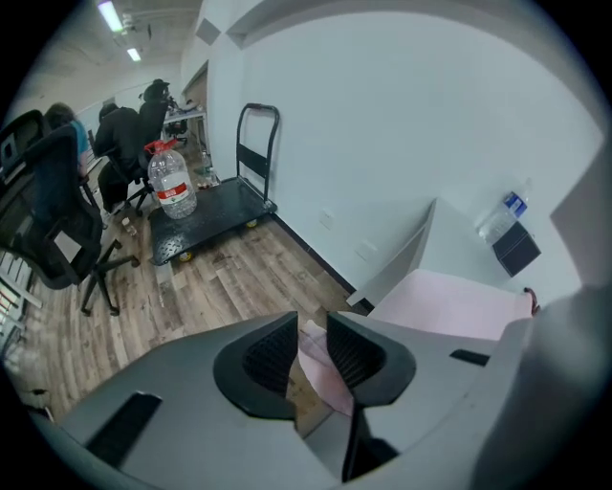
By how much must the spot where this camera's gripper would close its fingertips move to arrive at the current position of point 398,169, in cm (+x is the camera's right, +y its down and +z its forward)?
(28.6, -29.9, 29.1)

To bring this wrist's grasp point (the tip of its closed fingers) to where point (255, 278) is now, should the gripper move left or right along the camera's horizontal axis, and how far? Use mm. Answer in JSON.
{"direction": "left", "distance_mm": 352}

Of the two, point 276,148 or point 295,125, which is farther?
point 276,148

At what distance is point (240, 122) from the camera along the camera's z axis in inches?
32.12

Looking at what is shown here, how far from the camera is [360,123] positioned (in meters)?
0.408

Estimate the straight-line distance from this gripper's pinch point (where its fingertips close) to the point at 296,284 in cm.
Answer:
83.4

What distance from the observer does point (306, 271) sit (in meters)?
0.975

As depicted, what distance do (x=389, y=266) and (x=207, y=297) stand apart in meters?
1.021

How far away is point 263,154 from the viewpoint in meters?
0.836

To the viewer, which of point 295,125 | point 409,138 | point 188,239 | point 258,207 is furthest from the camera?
point 258,207

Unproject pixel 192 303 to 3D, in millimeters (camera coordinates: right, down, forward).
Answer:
(-707, 364, 700)

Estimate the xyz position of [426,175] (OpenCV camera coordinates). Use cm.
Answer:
(35.8, -21.1, 34.6)

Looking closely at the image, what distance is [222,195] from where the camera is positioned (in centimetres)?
104.7

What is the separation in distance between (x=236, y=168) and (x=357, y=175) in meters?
1.065

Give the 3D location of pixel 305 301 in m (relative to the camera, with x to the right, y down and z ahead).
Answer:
(-0.022, 0.358, 0.855)

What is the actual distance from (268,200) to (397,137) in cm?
91.4

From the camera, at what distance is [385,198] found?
481mm

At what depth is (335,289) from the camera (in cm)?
92.8

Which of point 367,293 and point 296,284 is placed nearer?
point 367,293

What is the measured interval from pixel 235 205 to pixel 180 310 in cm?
81.3

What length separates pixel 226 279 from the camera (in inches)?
33.00

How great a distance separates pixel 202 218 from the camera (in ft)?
2.879

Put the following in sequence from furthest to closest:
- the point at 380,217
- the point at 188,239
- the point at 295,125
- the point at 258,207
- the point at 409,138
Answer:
the point at 258,207 → the point at 188,239 → the point at 295,125 → the point at 380,217 → the point at 409,138

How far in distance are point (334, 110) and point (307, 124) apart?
158 millimetres

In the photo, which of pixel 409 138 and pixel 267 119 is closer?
pixel 409 138

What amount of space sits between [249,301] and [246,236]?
49.4 cm

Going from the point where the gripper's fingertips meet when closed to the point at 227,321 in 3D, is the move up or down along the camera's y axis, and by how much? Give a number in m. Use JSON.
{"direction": "down", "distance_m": 0.386}
